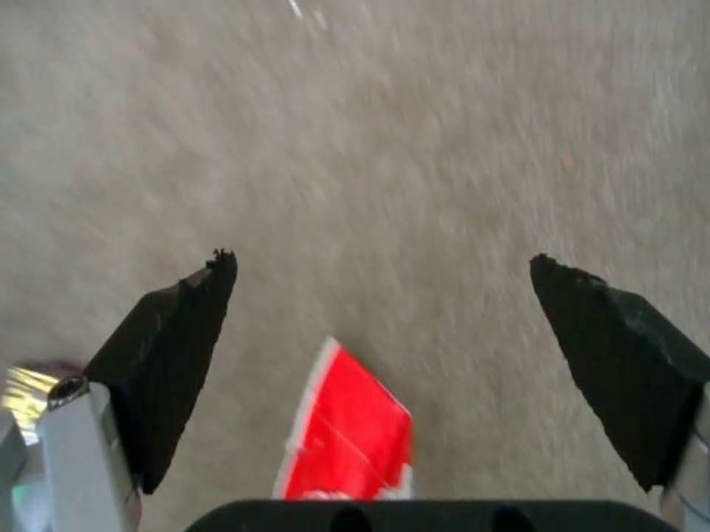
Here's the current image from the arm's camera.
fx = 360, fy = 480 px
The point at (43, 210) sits 31.7 centimetres from the camera.
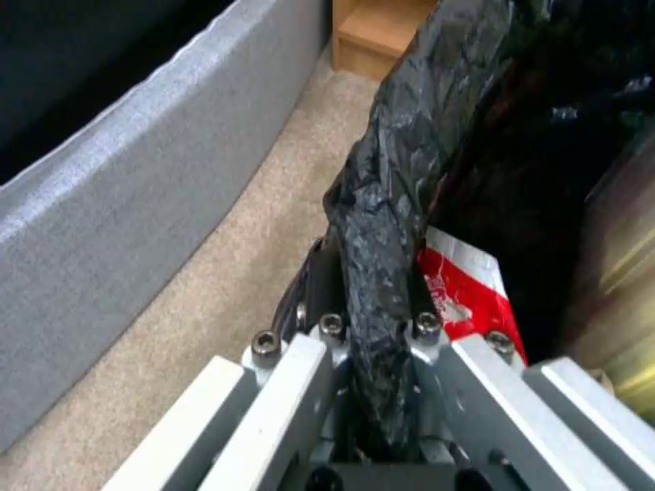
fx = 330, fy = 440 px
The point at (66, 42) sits 30.3 centimetres from the camera.
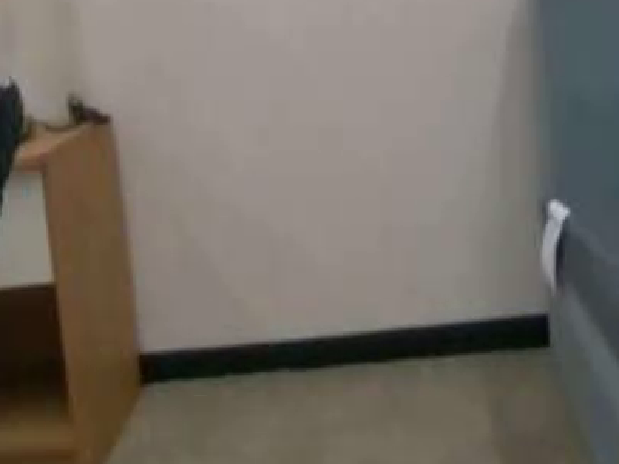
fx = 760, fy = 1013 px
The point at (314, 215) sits 149.3 centimetres from the camera.
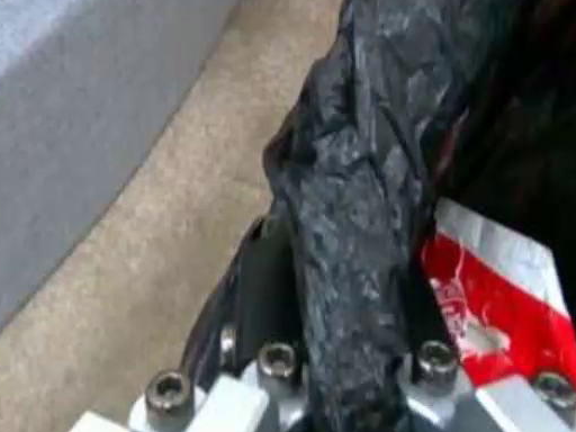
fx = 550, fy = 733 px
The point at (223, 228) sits 52.3 centimetres from the camera.
